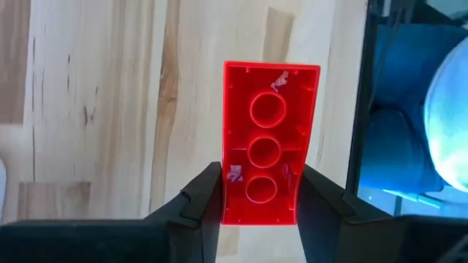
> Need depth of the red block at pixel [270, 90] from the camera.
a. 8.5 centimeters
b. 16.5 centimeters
a
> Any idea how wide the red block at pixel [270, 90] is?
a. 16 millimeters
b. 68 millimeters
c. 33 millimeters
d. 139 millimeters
c
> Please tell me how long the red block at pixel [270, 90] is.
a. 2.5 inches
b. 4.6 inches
a
